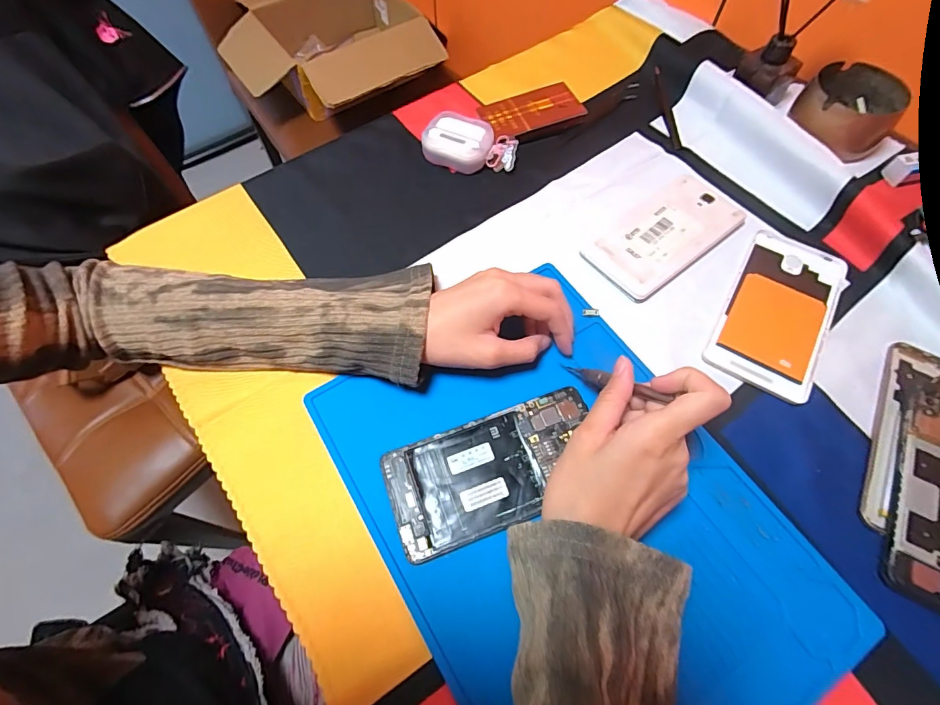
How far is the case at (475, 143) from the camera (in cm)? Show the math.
Edges: (422, 133), (516, 159)
Real size across the view ~ 9.6 cm
Size in the image = sqrt((516 - 422)**2 + (159 - 133)**2) = 98 px
Focal length ~ 440 px
Distance from the camera = focal length * real size / size in the image = 440 * 9.6 / 98 = 43.1 cm
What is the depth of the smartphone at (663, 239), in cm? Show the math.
Edges: (607, 279), (719, 194)
Real size across the view ~ 12.4 cm
Size in the image = sqrt((719 - 607)**2 + (279 - 194)**2) = 141 px
Distance from the camera = focal length * real size / size in the image = 440 * 12.4 / 141 = 38.7 cm
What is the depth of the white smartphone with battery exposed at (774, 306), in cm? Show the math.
Edges: (814, 248), (752, 386)
Real size across the view ~ 12.2 cm
Size in the image = sqrt((814 - 752)**2 + (386 - 248)**2) = 151 px
Distance from the camera = focal length * real size / size in the image = 440 * 12.2 / 151 = 35.5 cm
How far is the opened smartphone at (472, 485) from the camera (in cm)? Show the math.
Edges: (384, 483), (588, 408)
Real size across the view ~ 14.6 cm
Size in the image = sqrt((588 - 384)**2 + (483 - 408)**2) = 217 px
Distance from the camera = focal length * real size / size in the image = 440 * 14.6 / 217 = 29.6 cm
